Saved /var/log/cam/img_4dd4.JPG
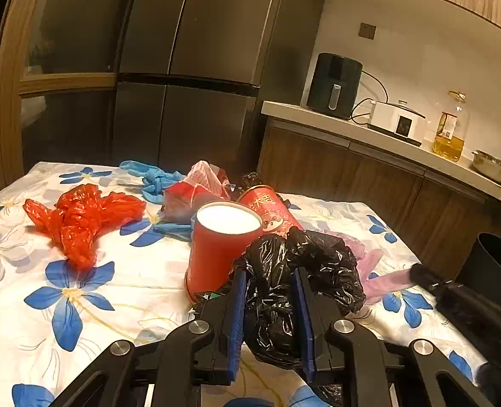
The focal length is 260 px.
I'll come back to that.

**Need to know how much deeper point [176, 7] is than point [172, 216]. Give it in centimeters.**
49.3 cm

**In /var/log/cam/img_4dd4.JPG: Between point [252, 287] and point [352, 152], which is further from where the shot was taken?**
Point [352, 152]

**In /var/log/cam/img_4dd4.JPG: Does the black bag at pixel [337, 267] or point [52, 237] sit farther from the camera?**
Point [52, 237]

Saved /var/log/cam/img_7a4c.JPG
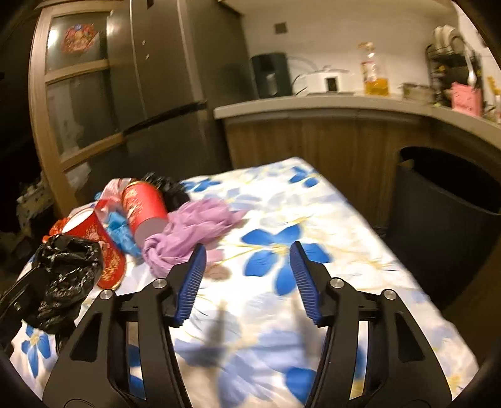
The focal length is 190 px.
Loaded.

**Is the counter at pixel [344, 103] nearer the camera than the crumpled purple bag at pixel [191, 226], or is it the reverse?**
The crumpled purple bag

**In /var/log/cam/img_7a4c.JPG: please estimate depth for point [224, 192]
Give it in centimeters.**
35.8 cm

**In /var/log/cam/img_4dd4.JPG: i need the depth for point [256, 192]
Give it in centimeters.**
28.9 cm

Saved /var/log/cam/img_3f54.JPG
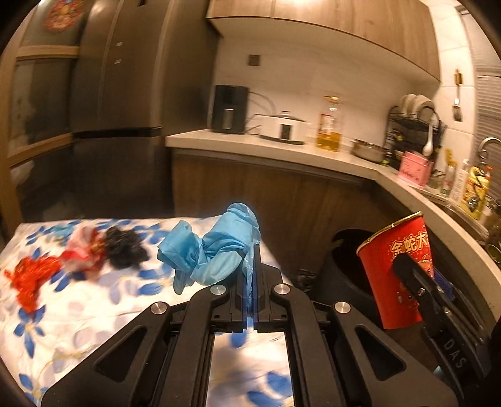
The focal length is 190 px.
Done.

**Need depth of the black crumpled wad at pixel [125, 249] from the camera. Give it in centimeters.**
27.8 cm

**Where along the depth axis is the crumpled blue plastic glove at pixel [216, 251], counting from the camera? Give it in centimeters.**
11.3 cm

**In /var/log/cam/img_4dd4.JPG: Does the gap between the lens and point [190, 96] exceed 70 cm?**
Yes

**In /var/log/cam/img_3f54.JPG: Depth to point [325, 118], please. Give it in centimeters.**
99.6 cm

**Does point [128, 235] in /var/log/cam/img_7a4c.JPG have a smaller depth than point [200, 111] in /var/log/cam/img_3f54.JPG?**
Yes

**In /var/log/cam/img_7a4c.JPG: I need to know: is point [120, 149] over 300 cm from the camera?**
No

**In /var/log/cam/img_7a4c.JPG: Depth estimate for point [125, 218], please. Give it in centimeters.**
25.6 cm

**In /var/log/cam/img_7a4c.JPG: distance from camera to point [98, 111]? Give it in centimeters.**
92.4 cm

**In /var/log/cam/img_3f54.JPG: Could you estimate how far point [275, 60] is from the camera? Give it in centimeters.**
106.2 cm

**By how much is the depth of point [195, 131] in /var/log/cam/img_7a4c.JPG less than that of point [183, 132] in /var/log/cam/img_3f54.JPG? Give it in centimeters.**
16.3 cm

